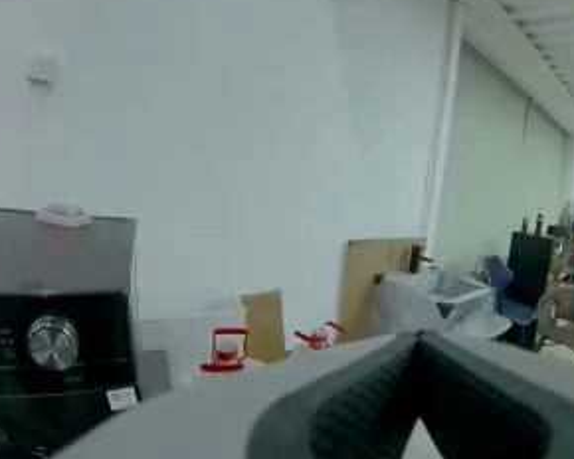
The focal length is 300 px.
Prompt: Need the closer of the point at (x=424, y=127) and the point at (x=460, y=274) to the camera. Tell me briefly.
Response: The point at (x=424, y=127) is closer to the camera.

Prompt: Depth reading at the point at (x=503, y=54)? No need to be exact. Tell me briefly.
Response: I'd say 167 cm.

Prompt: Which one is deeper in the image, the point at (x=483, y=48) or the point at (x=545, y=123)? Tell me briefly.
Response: That's the point at (x=545, y=123).

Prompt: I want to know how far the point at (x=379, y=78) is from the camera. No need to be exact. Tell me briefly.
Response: The depth is 131 cm.

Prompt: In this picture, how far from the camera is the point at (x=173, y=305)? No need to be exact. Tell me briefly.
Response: Around 117 cm.

